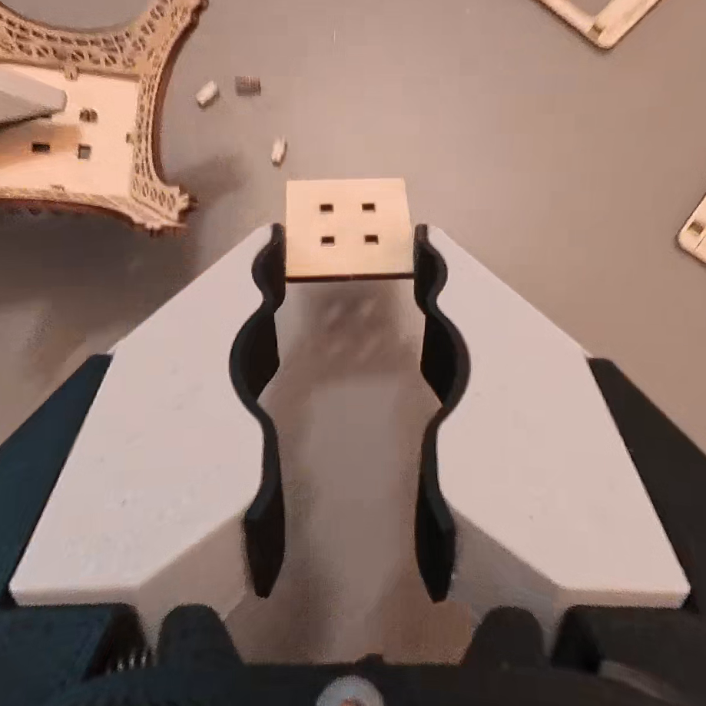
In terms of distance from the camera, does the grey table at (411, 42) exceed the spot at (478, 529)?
yep

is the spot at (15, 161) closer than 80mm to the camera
nope

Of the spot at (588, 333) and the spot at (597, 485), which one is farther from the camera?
the spot at (588, 333)

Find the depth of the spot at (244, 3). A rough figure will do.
roughly 218mm

